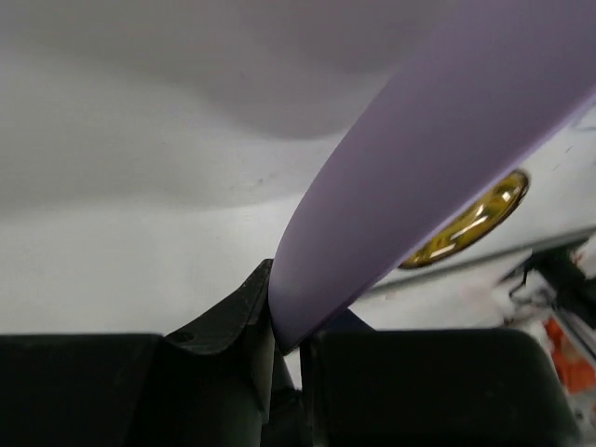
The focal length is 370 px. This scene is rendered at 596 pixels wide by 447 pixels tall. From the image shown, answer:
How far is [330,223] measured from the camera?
3.14 inches

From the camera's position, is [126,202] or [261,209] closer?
[126,202]

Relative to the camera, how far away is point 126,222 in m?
0.210

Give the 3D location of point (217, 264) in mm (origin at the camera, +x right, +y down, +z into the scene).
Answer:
(-64, 27, 281)

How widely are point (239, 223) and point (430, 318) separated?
1.953 ft

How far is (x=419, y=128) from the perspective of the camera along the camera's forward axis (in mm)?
65

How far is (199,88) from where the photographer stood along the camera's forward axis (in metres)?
0.163

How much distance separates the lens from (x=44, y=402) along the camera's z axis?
3.0 centimetres

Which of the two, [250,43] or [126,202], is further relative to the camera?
[126,202]

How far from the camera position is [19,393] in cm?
3.1

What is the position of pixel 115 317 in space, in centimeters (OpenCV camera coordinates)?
(-14.6, 7.0, 28.5)

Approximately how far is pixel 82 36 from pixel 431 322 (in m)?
0.766

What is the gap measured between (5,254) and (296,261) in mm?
190

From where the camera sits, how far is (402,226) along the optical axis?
6.5 cm

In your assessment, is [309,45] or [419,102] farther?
[309,45]

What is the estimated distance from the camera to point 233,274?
301 mm

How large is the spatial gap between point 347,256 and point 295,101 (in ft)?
0.447
